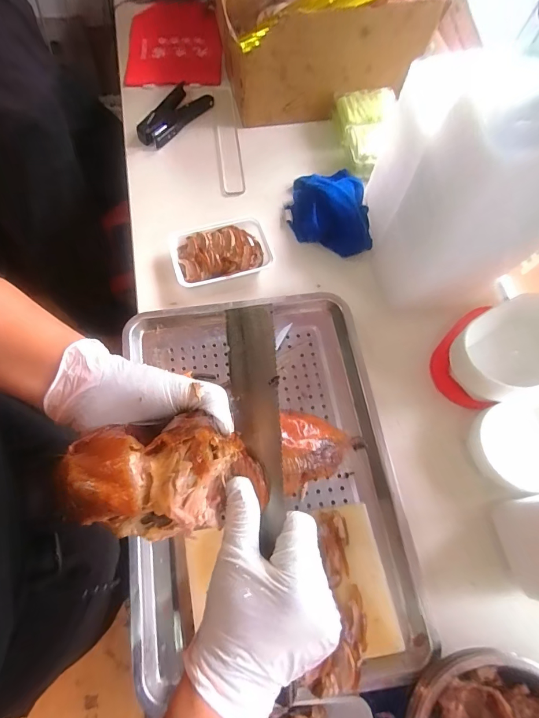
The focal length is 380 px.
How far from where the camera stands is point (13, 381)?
26.0cm

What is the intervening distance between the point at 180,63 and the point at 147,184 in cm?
34.7

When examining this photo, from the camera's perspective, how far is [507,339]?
22.30 inches

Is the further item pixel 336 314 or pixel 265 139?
pixel 265 139

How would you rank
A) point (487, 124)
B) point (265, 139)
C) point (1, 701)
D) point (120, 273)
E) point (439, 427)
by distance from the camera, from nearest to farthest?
point (1, 701)
point (487, 124)
point (439, 427)
point (265, 139)
point (120, 273)

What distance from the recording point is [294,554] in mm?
233

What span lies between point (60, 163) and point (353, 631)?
95.1cm

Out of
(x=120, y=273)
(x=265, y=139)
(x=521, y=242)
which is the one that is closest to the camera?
(x=521, y=242)

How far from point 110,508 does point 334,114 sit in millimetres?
830

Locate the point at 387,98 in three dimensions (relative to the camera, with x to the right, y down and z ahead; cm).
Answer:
(21.4, -48.7, 75.7)

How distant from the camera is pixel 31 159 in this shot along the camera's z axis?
73.4 centimetres

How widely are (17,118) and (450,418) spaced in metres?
0.881

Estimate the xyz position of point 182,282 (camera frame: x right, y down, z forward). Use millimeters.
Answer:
(-147, -124, 610)

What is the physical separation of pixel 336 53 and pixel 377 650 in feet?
2.902

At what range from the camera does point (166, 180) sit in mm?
715

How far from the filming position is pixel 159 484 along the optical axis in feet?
0.671

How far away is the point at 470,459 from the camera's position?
56.3 cm

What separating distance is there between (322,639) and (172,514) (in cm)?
12.4

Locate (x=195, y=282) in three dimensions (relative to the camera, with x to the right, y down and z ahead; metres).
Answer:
(-0.125, -0.124, 0.611)

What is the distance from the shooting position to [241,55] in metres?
0.659

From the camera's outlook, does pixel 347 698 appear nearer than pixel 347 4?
Yes

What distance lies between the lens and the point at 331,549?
444 millimetres

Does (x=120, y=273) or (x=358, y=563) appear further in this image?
(x=120, y=273)
